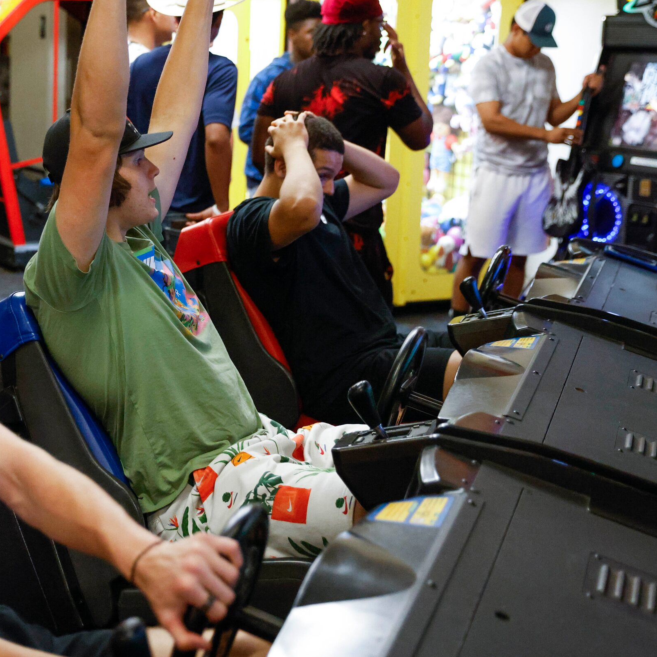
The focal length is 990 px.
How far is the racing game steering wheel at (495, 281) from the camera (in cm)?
243.9
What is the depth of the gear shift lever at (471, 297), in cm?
228.5
